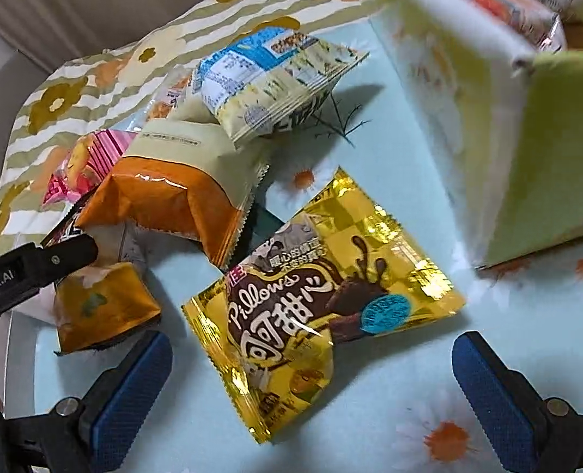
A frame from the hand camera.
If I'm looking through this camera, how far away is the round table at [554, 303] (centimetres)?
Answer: about 12.5 cm
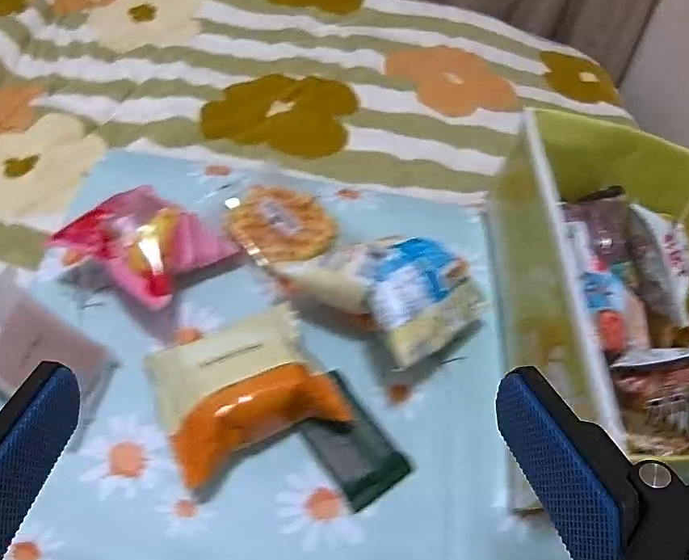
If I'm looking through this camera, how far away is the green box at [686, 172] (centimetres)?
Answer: about 42.9 cm
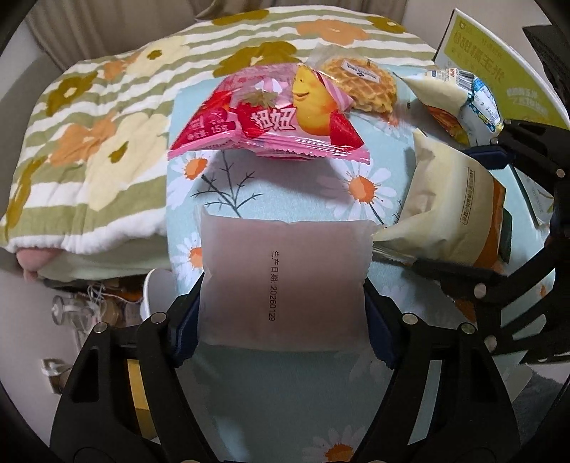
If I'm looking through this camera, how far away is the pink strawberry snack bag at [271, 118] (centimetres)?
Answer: about 11.0 cm
